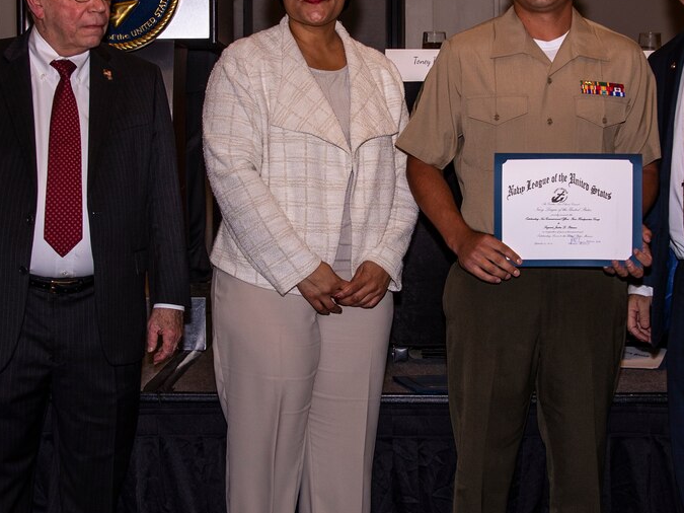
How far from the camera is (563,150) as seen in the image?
2.43 metres

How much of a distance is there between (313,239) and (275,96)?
1.11ft

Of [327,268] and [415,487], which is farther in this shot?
[415,487]

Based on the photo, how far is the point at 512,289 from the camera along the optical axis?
2414 mm

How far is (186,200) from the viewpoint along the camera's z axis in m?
3.97

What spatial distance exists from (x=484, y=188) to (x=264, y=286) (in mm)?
560

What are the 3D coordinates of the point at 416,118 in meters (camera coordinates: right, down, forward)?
(0.18, -0.33, 2.50)

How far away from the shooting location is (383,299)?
99.0 inches

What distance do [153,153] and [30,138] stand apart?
0.30 m

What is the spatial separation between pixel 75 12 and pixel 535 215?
1.14 metres

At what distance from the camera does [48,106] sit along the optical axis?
2522 mm

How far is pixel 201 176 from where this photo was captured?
413 cm

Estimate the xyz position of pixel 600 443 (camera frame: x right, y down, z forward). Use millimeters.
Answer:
(603, 436, 2444)

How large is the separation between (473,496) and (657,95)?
43.1 inches

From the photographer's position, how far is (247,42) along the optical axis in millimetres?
2513

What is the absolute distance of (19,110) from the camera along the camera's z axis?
2.47 m

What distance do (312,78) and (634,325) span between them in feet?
3.48

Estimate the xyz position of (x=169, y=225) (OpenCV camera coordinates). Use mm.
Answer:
(-427, -76, 2635)

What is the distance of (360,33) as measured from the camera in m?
6.80
